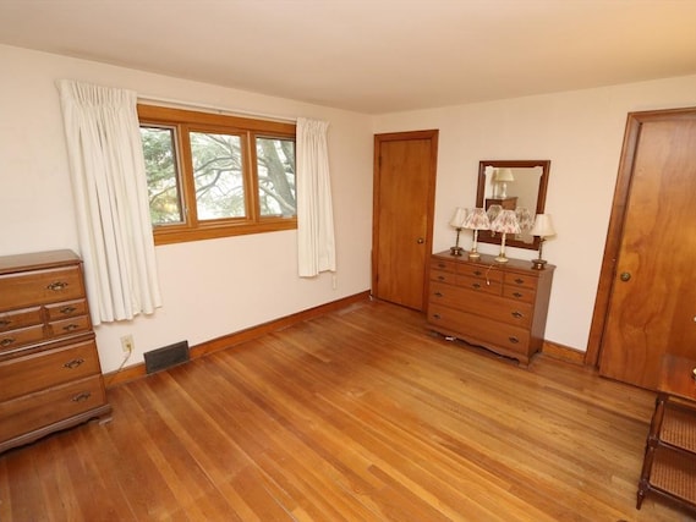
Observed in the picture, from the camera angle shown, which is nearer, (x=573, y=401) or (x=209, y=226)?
(x=573, y=401)

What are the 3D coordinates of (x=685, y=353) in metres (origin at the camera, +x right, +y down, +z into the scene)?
(2.46, 0.68, 2.43)

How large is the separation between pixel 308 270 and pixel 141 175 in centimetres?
175

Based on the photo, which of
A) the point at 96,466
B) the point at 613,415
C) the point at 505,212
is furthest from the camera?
the point at 505,212

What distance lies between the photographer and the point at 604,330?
108 inches

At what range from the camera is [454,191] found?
3.61m

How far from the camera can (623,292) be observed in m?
2.62

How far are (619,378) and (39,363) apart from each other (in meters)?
4.01

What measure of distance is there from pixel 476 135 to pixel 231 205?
2.43m

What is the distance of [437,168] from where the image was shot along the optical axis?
3.71 metres

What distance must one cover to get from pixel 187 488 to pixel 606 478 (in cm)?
223

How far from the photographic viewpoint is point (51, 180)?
230 cm

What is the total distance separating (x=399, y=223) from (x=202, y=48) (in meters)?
2.71

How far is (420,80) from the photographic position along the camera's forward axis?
8.41ft

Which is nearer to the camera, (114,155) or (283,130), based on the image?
(114,155)

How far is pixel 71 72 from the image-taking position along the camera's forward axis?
227 cm

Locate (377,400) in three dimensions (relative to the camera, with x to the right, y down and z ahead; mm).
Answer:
(219, 1015, 2526)

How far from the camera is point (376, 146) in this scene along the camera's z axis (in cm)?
421

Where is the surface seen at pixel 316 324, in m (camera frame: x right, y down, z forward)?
(-0.34, 0.70, 3.86)

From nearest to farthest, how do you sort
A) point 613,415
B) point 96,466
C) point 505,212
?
point 96,466
point 613,415
point 505,212

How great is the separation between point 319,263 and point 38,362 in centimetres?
238

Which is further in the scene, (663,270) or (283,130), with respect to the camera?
(283,130)

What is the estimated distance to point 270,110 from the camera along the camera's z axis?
324cm
